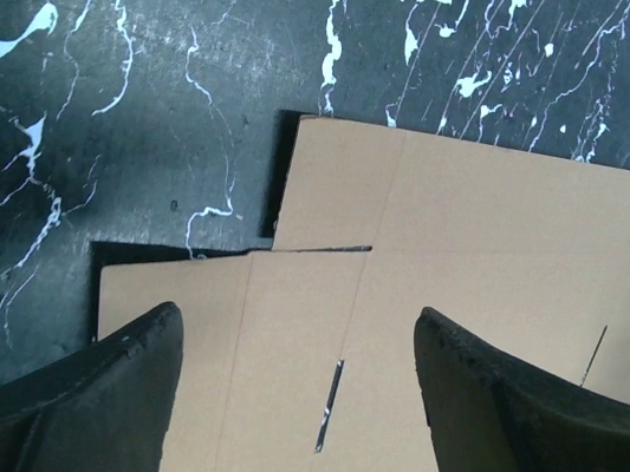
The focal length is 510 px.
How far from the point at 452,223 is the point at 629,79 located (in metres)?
0.147

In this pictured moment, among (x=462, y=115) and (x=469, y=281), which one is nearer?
(x=462, y=115)

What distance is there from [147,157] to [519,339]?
0.896ft

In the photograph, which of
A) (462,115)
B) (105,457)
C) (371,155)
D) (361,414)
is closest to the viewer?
(105,457)

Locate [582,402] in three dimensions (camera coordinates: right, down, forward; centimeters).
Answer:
(4.0, 2.5, 7.7)

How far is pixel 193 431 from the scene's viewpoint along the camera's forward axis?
0.753ft

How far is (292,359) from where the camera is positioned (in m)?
0.245

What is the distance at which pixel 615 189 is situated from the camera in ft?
1.105

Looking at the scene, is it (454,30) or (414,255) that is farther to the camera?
(414,255)

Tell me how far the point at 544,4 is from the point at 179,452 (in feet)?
0.897

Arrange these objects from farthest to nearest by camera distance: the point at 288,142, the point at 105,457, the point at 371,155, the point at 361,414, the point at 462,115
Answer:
the point at 361,414, the point at 462,115, the point at 371,155, the point at 288,142, the point at 105,457

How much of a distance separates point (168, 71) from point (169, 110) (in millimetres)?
13

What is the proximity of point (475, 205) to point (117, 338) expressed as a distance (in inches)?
8.31

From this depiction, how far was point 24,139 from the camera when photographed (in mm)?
157

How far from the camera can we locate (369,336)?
0.267 metres

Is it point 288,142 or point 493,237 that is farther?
point 493,237

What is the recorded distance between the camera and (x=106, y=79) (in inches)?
6.43

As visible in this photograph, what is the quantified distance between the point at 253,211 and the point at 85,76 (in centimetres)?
7.8

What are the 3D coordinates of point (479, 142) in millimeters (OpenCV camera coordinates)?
(82, -47, 259)

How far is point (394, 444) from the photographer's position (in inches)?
12.30

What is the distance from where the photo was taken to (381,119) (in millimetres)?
224

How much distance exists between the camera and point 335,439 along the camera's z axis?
0.282m

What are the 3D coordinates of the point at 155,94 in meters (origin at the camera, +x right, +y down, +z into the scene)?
(-0.054, -0.048, 0.173)
